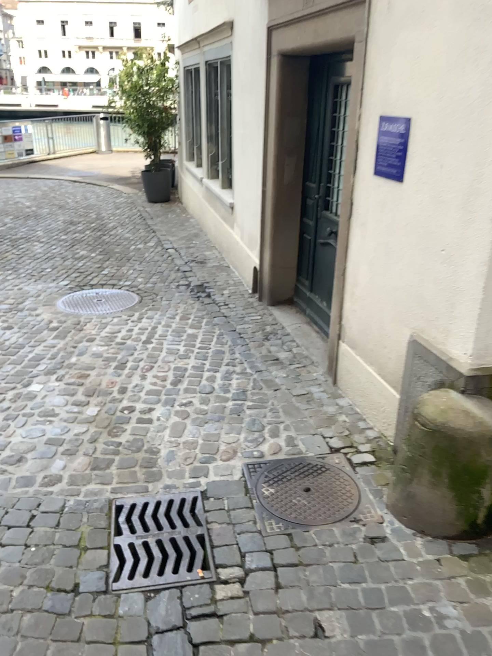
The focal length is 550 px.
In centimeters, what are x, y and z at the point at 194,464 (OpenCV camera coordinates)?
(-25, 70, 270)

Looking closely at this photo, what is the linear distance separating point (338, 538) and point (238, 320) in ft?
8.32

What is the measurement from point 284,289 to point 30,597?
3318mm

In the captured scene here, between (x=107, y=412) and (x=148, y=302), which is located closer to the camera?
(x=107, y=412)

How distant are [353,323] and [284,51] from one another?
208cm

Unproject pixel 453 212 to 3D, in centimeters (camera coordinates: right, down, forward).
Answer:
(82, -42, 215)

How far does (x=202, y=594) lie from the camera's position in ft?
6.34

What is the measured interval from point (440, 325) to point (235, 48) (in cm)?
374

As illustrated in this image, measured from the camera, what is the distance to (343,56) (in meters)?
3.64

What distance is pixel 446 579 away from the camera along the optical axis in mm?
1958

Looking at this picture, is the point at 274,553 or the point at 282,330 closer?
the point at 274,553

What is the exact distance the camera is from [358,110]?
269 cm

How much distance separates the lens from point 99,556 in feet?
6.88

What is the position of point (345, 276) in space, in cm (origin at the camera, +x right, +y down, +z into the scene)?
(57, -25, 311)

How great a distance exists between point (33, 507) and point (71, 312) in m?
2.48

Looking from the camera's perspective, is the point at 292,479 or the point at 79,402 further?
the point at 79,402

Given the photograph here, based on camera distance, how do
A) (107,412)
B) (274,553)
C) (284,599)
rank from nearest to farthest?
1. (284,599)
2. (274,553)
3. (107,412)

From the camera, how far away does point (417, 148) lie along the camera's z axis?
235cm

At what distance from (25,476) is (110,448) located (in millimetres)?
420

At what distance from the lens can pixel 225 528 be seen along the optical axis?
226 centimetres

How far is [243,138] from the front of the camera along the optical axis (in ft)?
16.1

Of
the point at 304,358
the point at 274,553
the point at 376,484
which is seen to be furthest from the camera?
the point at 304,358

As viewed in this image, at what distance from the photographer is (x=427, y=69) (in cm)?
224
